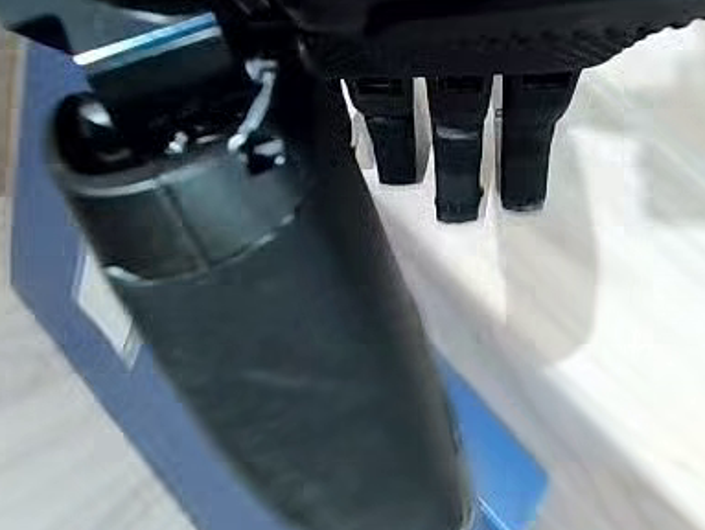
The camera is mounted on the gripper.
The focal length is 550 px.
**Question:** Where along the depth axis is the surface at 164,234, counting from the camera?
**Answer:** ~5.9 centimeters.

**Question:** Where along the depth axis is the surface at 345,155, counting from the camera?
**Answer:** ~6.8 centimeters.

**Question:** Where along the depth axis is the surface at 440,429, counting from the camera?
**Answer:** ~8.8 centimeters.

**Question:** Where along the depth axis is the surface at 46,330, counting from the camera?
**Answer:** ~38.1 centimeters.

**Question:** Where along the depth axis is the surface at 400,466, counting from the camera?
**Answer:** ~8.6 centimeters.

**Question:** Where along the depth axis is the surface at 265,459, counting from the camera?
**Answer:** ~8.0 centimeters.

